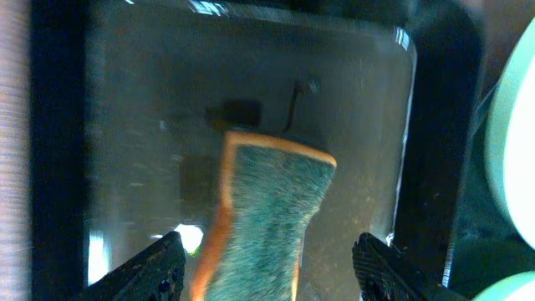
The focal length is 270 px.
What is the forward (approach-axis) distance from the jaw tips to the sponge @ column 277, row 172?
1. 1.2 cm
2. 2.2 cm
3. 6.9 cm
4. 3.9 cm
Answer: 4.
